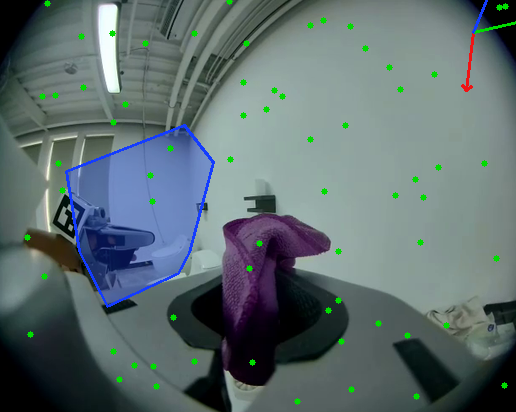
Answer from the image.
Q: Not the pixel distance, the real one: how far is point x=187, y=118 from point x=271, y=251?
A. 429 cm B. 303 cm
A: B
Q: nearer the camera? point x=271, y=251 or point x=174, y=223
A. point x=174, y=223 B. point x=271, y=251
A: B
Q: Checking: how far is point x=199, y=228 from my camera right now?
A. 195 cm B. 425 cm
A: A
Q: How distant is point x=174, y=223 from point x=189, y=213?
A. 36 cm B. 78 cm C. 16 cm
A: A
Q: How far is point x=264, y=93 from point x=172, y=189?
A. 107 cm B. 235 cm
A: B
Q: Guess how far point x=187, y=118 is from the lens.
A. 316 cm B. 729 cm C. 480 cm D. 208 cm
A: D
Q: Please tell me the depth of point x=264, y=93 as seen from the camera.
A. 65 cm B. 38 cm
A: A
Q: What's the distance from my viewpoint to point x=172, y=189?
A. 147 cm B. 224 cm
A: B
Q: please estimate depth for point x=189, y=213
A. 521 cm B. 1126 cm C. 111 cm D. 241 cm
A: D
